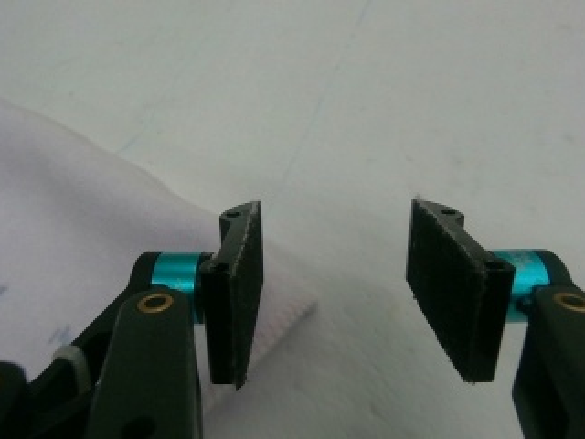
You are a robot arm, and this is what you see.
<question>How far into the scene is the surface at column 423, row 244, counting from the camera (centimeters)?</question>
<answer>Roughly 9.4 centimeters from the viewpoint.</answer>
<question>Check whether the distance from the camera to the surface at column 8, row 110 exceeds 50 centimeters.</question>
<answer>nope</answer>
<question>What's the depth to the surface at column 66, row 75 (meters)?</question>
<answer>Approximately 0.202 meters.</answer>
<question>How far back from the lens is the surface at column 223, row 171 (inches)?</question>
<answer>The depth is 6.5 inches.</answer>
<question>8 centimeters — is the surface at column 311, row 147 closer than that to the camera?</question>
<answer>nope</answer>
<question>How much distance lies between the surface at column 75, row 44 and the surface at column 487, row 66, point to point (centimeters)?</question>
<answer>20.9 centimeters or so.</answer>
